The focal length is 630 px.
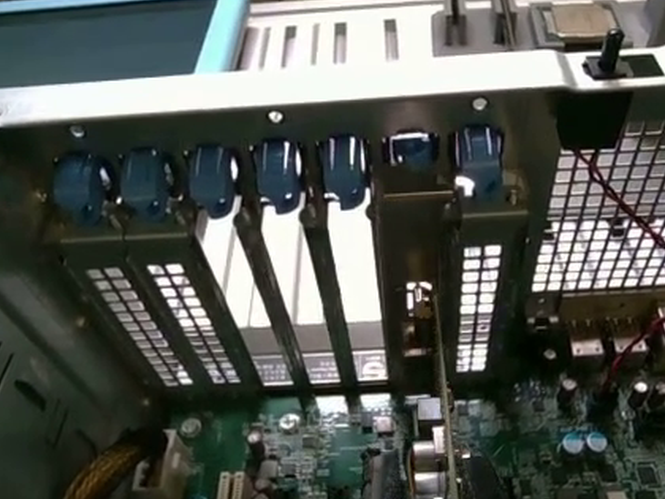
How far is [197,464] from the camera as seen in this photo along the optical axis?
0.261 m

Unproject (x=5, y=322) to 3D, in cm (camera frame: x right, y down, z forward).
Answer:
(-9.2, 2.1, 18.3)

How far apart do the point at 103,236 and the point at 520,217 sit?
0.126 metres

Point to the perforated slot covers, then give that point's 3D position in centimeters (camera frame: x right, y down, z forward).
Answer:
(176,311), at (-5.5, 2.2, 22.7)

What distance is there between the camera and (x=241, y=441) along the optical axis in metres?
0.265

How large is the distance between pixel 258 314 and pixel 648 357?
0.179m

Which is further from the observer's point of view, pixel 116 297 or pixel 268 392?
pixel 268 392

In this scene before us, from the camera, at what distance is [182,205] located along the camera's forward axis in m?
0.196

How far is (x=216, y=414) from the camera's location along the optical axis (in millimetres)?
274

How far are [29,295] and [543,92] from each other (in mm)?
159

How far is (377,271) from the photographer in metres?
0.205

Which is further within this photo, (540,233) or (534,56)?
(540,233)

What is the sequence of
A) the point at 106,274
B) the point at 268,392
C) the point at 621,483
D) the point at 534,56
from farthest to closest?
the point at 268,392, the point at 621,483, the point at 106,274, the point at 534,56

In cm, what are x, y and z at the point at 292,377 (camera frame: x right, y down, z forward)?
(-1.7, 5.4, 26.5)

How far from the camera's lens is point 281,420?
0.267 m

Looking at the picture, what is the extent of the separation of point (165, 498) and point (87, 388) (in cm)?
5.2

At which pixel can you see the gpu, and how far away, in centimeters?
[418, 222], 18.7 centimeters

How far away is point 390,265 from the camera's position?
201mm

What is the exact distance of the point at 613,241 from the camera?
0.223 meters
